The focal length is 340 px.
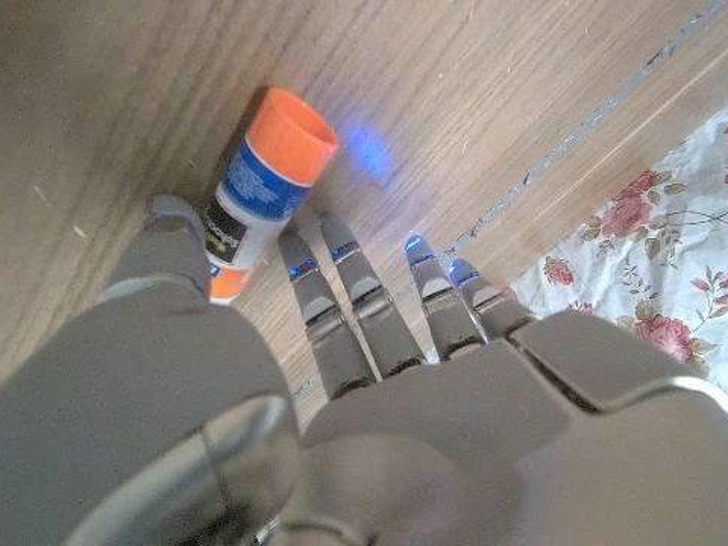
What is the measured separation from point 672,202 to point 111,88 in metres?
0.549

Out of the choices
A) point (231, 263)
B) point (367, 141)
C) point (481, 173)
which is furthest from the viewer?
point (481, 173)

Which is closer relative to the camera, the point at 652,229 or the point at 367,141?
the point at 367,141

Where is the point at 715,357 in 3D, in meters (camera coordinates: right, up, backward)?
(0.404, -0.089, -0.345)

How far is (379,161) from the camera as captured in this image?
174 millimetres

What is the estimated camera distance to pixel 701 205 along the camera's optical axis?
372 mm

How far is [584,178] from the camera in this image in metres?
0.331

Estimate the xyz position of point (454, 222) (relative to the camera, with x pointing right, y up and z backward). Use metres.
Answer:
(0.073, 0.037, -0.263)

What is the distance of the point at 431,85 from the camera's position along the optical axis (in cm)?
15.4

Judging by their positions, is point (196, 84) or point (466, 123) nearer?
point (196, 84)

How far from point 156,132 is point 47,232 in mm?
50

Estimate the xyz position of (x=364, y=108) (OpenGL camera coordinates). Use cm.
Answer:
(0.1, 6.4, -14.7)

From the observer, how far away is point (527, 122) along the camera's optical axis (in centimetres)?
20.9

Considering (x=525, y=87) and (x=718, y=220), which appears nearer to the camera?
(x=525, y=87)

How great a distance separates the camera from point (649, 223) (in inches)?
15.98

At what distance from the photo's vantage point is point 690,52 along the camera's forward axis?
0.790ft

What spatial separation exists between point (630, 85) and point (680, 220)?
0.837 feet

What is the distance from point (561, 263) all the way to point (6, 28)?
53.7cm

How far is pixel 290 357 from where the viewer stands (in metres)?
0.303

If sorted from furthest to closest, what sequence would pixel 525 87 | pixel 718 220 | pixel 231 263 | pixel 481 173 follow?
pixel 718 220, pixel 481 173, pixel 525 87, pixel 231 263

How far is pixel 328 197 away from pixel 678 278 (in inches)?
17.74

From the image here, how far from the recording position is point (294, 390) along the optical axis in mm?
378
